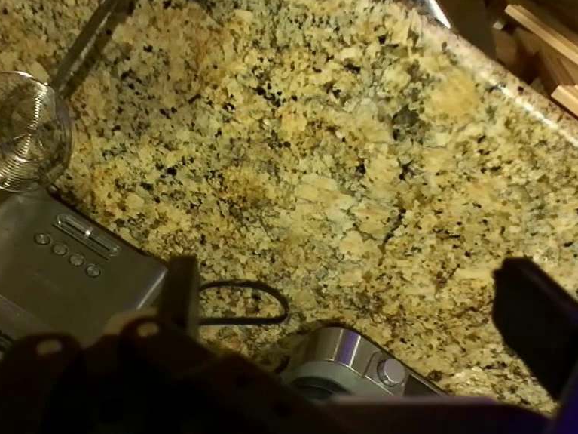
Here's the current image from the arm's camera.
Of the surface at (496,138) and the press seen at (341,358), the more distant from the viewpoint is the press seen at (341,358).
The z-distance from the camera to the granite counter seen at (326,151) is 59 centimeters.
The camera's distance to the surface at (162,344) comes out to 11 centimeters.
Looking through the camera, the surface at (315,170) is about 61 centimeters away.
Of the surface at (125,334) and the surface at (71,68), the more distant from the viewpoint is the surface at (71,68).
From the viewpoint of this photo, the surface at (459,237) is 61 centimeters away.
